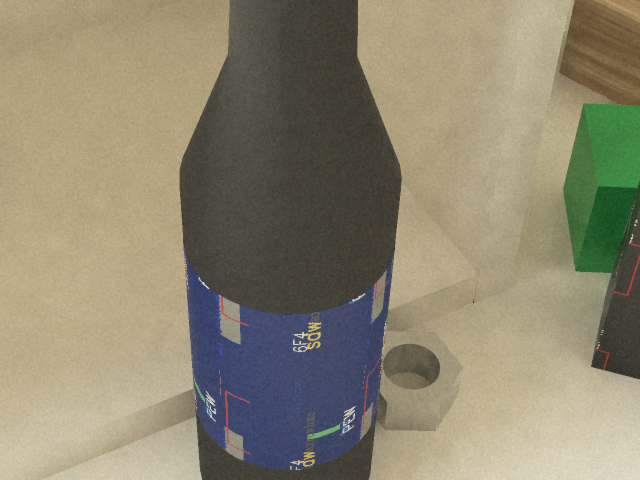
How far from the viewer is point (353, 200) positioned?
0.31 metres

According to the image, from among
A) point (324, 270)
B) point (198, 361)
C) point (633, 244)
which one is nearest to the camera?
point (324, 270)

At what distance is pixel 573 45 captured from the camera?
0.57 meters

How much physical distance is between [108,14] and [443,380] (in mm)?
248

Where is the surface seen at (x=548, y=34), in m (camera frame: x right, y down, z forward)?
(0.073, -0.066, 0.399)

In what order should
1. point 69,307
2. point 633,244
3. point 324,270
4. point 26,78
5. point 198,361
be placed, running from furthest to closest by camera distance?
1. point 26,78
2. point 69,307
3. point 633,244
4. point 198,361
5. point 324,270

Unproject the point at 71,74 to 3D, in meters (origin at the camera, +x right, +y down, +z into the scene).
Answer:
(-0.110, -0.073, 0.551)

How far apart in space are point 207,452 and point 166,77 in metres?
0.21

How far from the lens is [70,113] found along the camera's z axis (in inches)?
20.98

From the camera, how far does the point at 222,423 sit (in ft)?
1.25

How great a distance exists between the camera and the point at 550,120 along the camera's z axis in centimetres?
56.5

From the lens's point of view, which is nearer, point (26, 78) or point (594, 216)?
point (594, 216)

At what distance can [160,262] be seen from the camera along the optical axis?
47.5cm

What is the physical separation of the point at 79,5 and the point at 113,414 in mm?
218

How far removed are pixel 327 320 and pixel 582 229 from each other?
187mm

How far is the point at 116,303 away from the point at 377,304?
0.472 feet

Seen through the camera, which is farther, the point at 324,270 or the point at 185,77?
the point at 185,77

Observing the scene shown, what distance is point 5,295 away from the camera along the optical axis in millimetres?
462

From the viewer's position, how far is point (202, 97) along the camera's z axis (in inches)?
21.36

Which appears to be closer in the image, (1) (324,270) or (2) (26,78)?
(1) (324,270)

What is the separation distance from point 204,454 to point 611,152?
19.6 cm

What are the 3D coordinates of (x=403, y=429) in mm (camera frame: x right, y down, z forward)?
(30, 68, 445)

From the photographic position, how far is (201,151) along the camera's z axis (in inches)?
12.52
